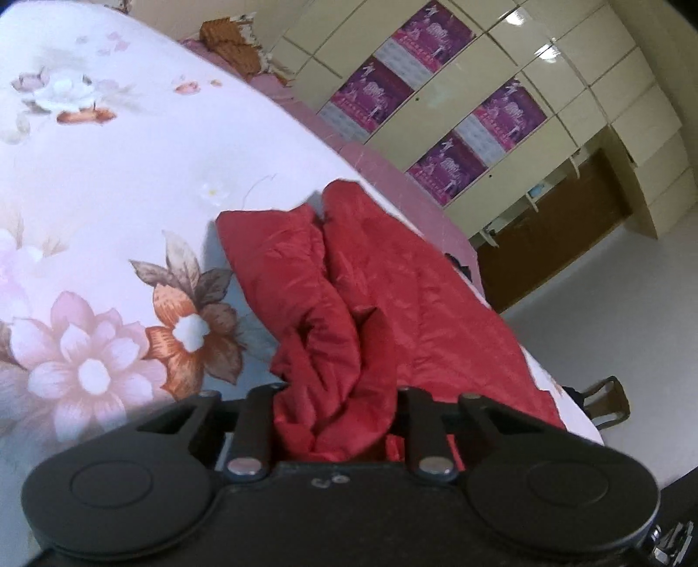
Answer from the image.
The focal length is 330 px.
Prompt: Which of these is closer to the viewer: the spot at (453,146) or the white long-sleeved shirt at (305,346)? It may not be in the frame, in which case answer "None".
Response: None

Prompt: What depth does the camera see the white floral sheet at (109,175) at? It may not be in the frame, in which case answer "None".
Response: I'd say 0.16 meters.

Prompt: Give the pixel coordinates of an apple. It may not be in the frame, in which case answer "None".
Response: None

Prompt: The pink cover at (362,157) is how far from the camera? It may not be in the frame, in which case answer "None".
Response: It's roughly 1.49 meters from the lens.

